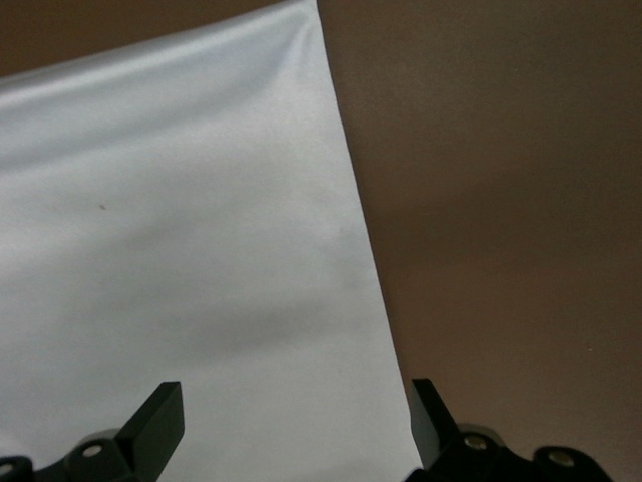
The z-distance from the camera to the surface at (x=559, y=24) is 0.224 m.
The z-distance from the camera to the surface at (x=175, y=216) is 0.241 m.
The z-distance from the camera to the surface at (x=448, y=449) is 0.102 m.
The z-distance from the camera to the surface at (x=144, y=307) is 0.257 m.
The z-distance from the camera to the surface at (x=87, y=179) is 0.232 m.
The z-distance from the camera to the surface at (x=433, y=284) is 0.265 m.
